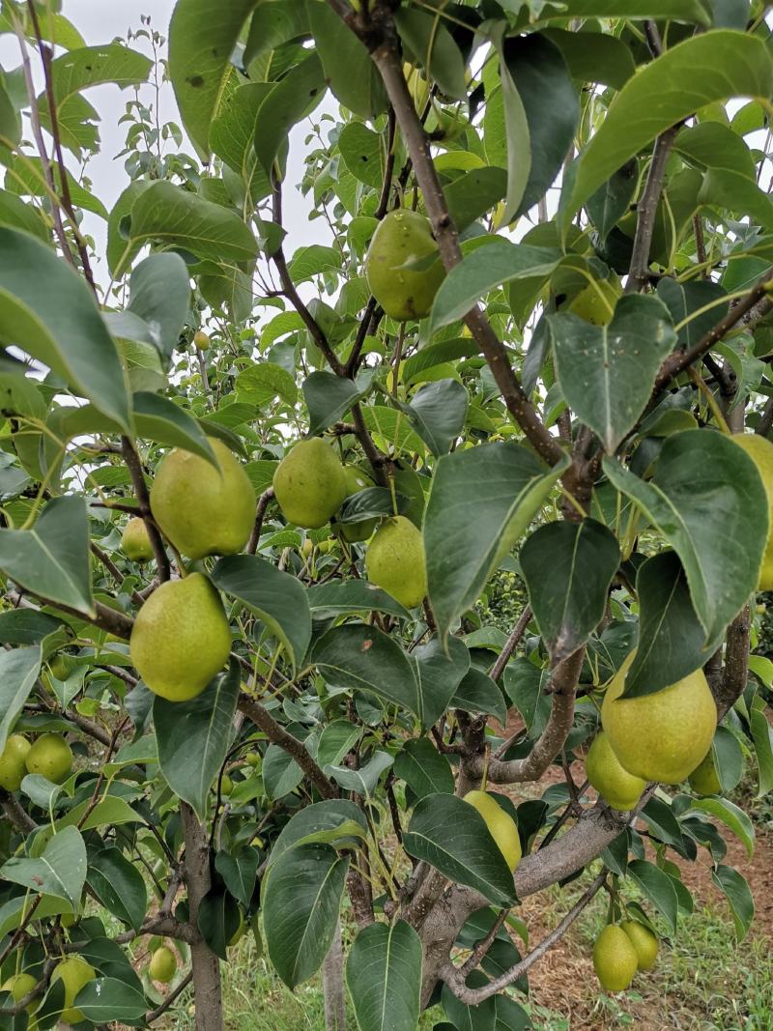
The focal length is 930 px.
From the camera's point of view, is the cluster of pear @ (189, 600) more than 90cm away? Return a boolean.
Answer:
false
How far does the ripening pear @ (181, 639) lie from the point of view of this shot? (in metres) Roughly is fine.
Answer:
about 0.58m
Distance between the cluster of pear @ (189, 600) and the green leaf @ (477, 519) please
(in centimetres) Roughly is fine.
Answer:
about 20cm
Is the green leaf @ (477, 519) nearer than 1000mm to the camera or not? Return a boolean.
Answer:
true
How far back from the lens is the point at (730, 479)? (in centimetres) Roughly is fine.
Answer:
about 49cm
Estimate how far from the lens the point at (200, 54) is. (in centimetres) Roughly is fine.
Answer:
about 64cm
